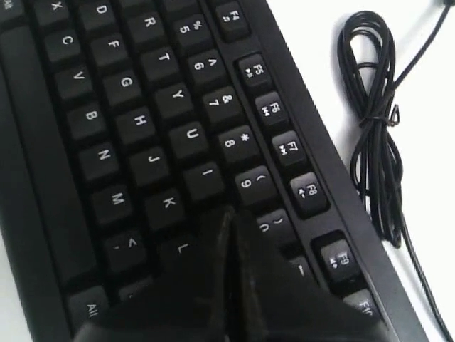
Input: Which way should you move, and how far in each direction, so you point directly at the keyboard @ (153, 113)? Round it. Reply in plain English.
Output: Slide 0.03 m to the left and 0.04 m up.
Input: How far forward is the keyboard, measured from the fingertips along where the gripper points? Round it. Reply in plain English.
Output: Still 0.05 m.
